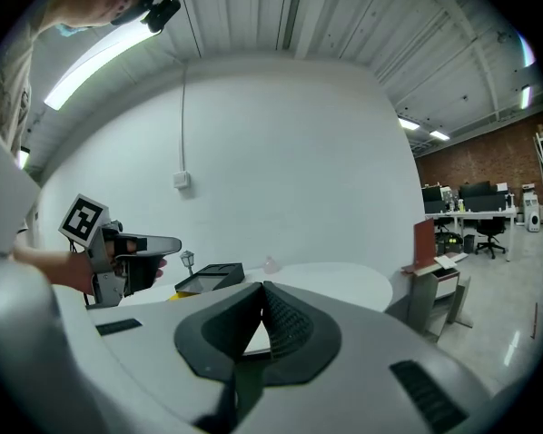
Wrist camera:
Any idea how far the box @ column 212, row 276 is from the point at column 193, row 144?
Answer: 0.775m
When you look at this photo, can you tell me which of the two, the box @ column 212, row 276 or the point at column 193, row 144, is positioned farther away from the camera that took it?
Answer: the point at column 193, row 144
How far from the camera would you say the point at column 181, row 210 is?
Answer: 0.714m
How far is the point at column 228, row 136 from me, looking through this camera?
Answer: 0.750m
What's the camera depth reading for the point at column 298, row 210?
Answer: 0.785m
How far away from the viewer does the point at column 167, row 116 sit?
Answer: 0.703m
